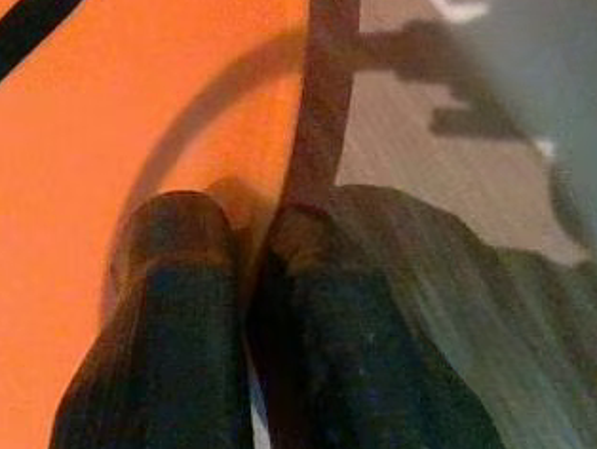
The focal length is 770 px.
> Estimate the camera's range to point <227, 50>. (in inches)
The z-distance from the camera to point <227, 50> is 4.7 in.
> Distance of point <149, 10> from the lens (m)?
The depth of point <149, 10> is 0.132 m.
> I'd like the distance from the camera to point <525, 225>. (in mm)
Point <525, 225> appears at a camera distance of 103 mm.
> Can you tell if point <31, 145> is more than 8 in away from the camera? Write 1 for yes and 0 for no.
0
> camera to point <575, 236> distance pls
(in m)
The z-distance from the camera to point <575, 236> is 0.100 m.
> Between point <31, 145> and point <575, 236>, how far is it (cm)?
The estimated distance from point <31, 145> to point <575, 236> is 9.2 cm.
